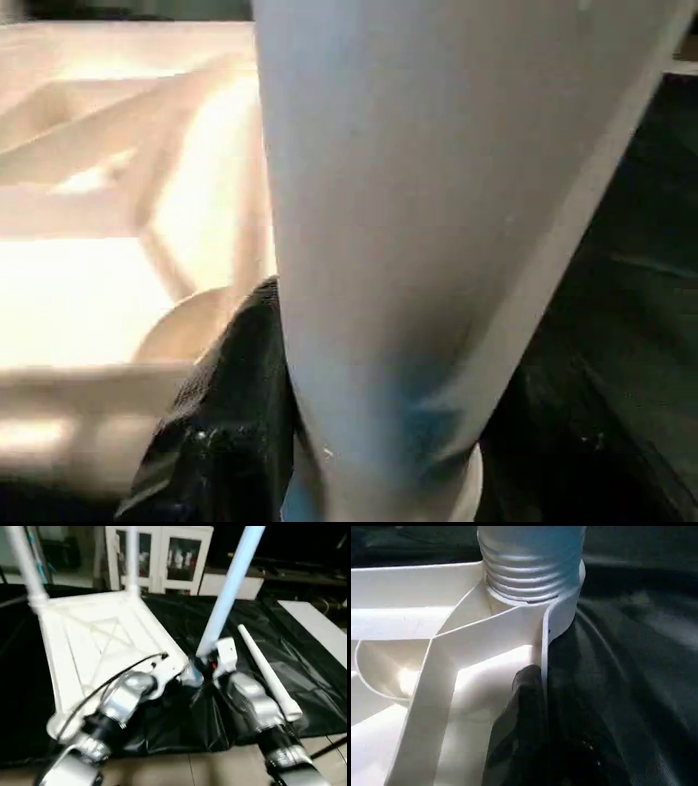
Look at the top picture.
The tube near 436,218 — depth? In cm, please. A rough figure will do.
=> 5
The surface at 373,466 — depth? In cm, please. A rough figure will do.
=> 8
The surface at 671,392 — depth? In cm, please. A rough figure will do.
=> 19
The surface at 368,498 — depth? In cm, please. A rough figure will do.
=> 8
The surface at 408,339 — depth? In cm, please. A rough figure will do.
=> 6
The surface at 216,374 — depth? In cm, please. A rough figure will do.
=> 7
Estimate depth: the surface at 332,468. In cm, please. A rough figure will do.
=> 8
